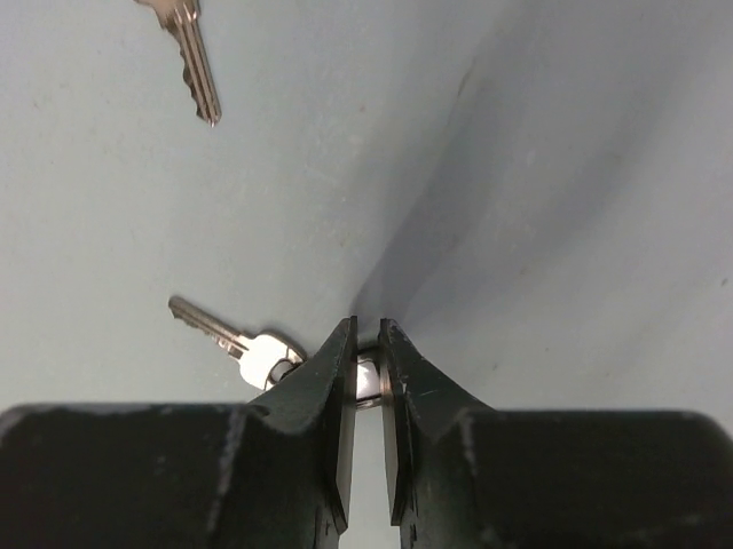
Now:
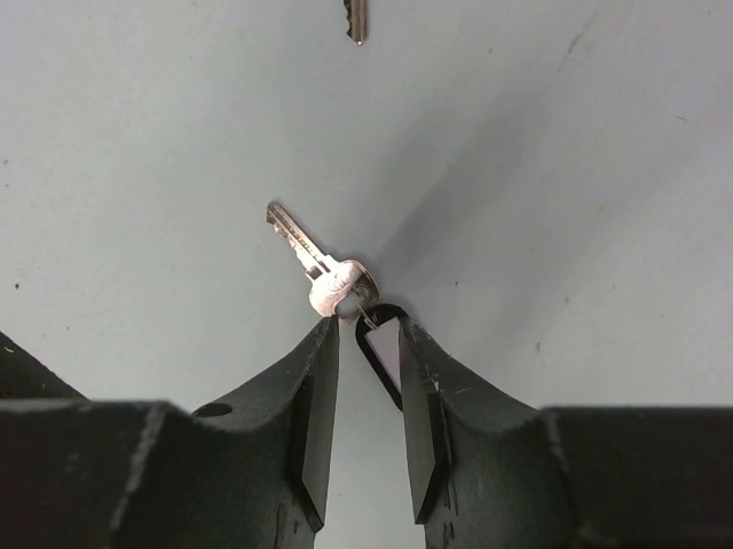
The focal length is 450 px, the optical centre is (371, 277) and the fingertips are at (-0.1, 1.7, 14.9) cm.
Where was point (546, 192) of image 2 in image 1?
[457, 258]
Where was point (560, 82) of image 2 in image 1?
[454, 132]
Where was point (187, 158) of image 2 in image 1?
[80, 264]
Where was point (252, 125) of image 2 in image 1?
[131, 225]
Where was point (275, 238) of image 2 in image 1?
[186, 329]
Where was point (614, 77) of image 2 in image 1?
[521, 115]
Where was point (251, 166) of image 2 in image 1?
[142, 265]
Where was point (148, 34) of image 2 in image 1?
[3, 143]
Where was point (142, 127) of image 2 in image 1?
[30, 237]
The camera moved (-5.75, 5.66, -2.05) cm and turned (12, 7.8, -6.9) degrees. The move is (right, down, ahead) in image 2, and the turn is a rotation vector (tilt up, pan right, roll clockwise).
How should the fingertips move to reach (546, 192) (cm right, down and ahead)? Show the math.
In image 1: (457, 258)
Lens distortion: small
Corrected for the turn = (457, 258) rotated by (-12, -7.8, 6.9) degrees = (391, 359)
Disparity in y = 359 - 192 = 167 px
Pixels from centre = 359 - 277 = 82 px
Depth = (focal length · move down - pixels from centre · move ahead) / disparity = (450 · 5.66 - 82 · (-2.05)) / 167 = (2547 - (-168.1)) / 167 = 2715.1 / 167 = 16.3 cm
Right of the camera = (x - centre x) · depth / focal length = (546 - 371) · 16.3 / 450 = 6.3 cm
Down from the camera = (y - centre y) · depth / focal length = (192 - 277) · 16.3 / 450 = -3.1 cm
From the fingertips = (right, down, depth) - fingertips = (6.3, -3.1, 16.3) - (-0.1, 1.7, 14.9) = (6.4, -4.8, 1.4) cm
Between the fingers? no
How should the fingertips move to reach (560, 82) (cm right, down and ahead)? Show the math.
In image 1: (454, 132)
Lens distortion: small
Corrected for the turn = (454, 132) rotated by (-12, -7.8, 6.9) degrees = (400, 239)
Disparity in x = 400 - 560 = -160 px
Pixels from centre = 400 - 371 = 29 px
Depth = (focal length · move right - pixels from centre · move ahead) / disparity = (450 · (-5.75) - 29 · (-2.05)) / (-160) = (-2587.5 - (-59.45)) / (-160) = -2528.05 / (-160) = 15.8 cm
Right of the camera = (x - centre x) · depth / focal length = (560 - 371) · 15.8 / 450 = 6.6 cm
Down from the camera = (y - centre y) · depth / focal length = (82 - 277) · 15.8 / 450 = -6.8 cm
From the fingertips = (right, down, depth) - fingertips = (6.6, -6.8, 15.8) - (-0.1, 1.7, 14.9) = (6.7, -8.5, 0.9) cm
Between the fingers? no
